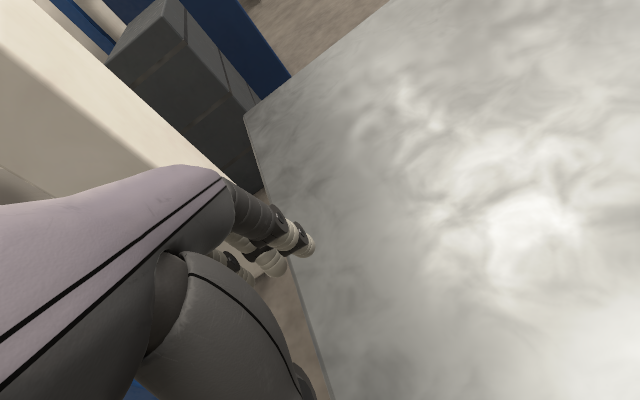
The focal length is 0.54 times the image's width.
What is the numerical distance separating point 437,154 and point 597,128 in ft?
0.467

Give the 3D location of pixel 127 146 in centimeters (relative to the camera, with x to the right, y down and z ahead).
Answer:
(-63.3, -17.6, 116.1)

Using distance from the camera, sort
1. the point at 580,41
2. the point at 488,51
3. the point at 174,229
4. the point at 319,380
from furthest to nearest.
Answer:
the point at 319,380, the point at 488,51, the point at 580,41, the point at 174,229

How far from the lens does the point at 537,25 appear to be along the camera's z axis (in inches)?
17.15

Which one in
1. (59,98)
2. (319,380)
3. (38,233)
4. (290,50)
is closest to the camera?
(38,233)

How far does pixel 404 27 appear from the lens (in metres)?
0.610

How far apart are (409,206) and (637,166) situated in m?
0.186

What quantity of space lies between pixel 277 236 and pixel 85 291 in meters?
0.112

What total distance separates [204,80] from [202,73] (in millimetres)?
34

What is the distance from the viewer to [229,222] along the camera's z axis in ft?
0.361

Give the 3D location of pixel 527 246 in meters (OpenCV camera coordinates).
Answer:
(0.169, 0.038, 0.287)

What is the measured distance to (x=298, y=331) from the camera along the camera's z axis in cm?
140.8

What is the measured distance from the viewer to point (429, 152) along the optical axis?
406mm

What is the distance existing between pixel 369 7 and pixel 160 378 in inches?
130.49

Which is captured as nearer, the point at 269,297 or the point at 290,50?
the point at 269,297

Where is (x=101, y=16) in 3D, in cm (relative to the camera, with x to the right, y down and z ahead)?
(-212.3, -178.3, 343.1)

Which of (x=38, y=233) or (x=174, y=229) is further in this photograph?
(x=174, y=229)

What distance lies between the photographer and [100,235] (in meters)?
0.061

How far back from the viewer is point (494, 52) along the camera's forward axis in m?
0.448

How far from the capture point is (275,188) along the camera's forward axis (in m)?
0.528

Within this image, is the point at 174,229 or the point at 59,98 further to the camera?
the point at 59,98

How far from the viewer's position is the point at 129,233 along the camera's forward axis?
0.218ft

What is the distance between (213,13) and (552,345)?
2768 millimetres
